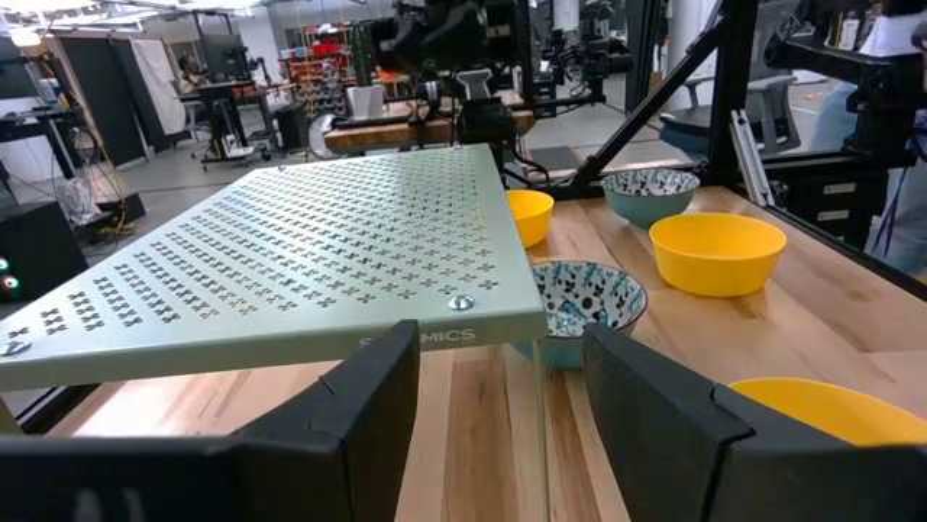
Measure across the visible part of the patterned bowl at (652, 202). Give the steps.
True size: about 10.6 cm
Edges: (607, 199), (691, 199)
Size in the image = 691 - 607 = 84 px
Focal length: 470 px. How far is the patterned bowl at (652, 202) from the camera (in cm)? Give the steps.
Distance from the camera = focal length * true size / size in the image = 470 * 10.6 / 84 = 59.3 cm
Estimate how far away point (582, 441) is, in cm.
30.5
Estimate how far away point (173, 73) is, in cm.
374.4
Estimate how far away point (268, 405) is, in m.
0.377
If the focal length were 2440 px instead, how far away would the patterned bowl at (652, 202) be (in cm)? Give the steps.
Distance from the camera = focal length * true size / size in the image = 2440 * 10.6 / 84 = 307.9 cm
